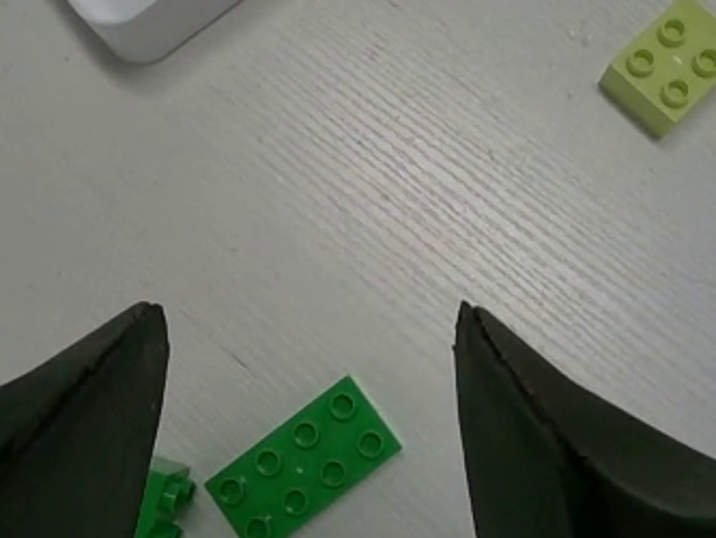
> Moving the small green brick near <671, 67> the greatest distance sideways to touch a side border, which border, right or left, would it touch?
left
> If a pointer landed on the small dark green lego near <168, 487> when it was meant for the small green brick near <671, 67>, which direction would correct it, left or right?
right
